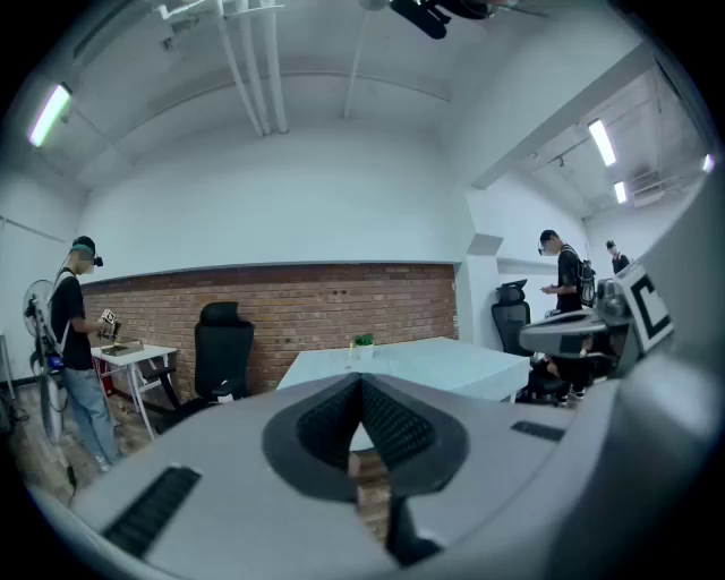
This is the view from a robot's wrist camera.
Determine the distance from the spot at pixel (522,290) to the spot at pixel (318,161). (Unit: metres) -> 2.25 m
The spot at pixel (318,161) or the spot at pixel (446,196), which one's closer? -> the spot at pixel (318,161)
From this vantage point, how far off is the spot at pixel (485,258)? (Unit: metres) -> 1.44 m
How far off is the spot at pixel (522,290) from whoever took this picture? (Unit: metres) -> 1.31 m
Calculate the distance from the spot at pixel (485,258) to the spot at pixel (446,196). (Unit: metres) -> 0.72 m
